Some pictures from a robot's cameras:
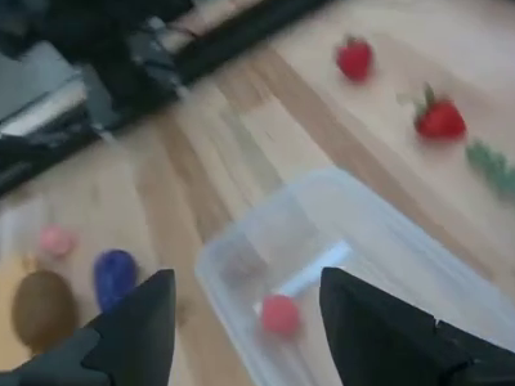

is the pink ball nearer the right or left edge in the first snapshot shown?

Left

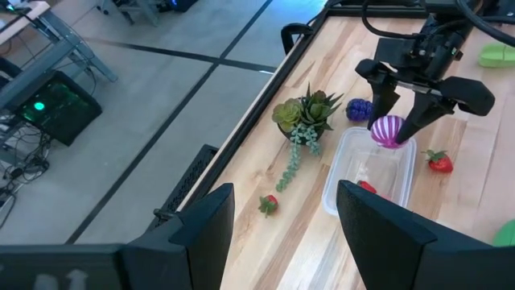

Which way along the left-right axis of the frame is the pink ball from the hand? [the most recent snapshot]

Right

